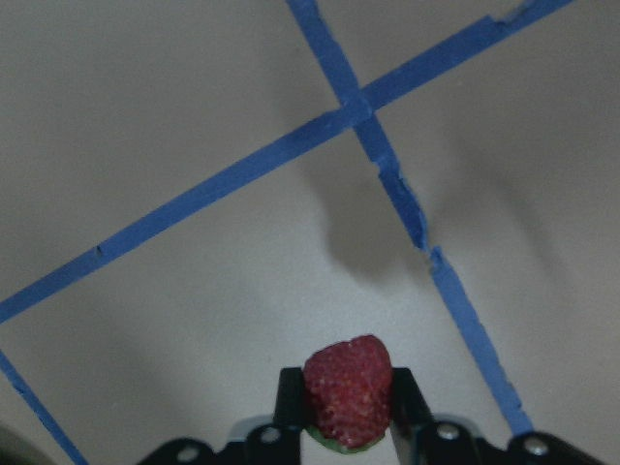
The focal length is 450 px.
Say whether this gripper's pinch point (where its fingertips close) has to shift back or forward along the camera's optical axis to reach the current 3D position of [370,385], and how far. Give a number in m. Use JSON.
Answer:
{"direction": "back", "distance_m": 0.022}

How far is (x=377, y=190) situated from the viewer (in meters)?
0.18

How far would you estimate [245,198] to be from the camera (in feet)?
0.62

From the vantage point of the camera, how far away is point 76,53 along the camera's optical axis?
0.602 feet

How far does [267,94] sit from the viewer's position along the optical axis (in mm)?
174

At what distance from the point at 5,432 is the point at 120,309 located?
13.1 centimetres

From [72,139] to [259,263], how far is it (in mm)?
98

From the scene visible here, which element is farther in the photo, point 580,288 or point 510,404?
point 510,404

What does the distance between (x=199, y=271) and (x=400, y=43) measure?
0.13 meters

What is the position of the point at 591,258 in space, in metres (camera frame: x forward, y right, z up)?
(0.172, 0.107, -0.009)

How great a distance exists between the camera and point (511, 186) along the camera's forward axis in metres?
0.17

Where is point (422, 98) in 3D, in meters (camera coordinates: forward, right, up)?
(0.165, 0.041, 0.050)

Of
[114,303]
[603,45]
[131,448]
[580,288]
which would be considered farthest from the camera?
[131,448]

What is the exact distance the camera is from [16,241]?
0.723 ft

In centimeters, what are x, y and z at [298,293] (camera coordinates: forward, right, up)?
(19.9, -0.6, -2.6)

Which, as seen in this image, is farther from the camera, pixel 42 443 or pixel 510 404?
pixel 42 443

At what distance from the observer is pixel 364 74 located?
166 millimetres

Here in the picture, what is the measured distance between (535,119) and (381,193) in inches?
2.38

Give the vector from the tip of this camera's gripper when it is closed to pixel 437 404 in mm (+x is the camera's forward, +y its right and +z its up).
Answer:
(44, 45, -20)

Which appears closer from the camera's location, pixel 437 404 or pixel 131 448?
pixel 437 404

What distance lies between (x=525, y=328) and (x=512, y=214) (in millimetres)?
50

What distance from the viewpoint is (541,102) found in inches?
6.21

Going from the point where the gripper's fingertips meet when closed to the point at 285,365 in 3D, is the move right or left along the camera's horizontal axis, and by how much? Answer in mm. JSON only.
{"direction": "left", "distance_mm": 25}

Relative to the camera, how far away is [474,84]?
16.0 cm

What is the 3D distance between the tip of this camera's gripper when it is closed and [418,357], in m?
0.05

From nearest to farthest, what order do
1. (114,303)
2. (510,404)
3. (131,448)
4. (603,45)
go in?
(603,45), (510,404), (114,303), (131,448)

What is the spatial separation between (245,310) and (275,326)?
0.02m
